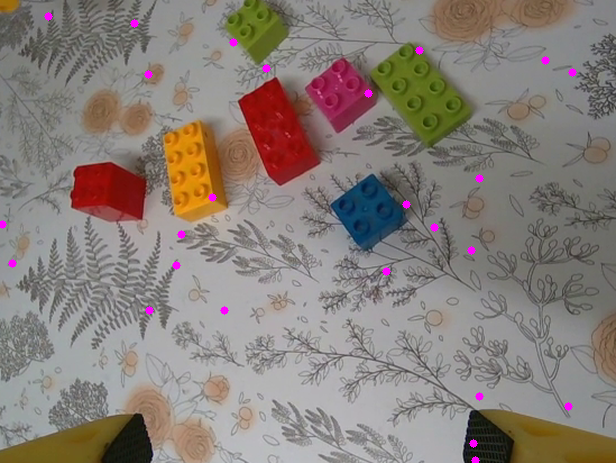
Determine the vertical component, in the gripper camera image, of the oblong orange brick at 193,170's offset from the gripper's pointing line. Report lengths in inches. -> up by 0.2 inches
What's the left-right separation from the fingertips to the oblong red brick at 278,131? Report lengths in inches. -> left by 0.6 inches
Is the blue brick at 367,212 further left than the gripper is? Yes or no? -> no
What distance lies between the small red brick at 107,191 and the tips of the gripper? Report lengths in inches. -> around 10.3 inches
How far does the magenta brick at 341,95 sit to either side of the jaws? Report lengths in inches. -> right by 1.0 inches
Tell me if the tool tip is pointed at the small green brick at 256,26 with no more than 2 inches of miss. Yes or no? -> no
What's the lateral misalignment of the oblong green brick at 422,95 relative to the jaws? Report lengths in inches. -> right by 2.9 inches
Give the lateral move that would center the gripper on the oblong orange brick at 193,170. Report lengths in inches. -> left by 2.9 inches
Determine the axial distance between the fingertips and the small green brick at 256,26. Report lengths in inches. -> around 10.9 inches
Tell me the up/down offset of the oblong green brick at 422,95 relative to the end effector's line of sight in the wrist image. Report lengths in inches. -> up by 2.1 inches
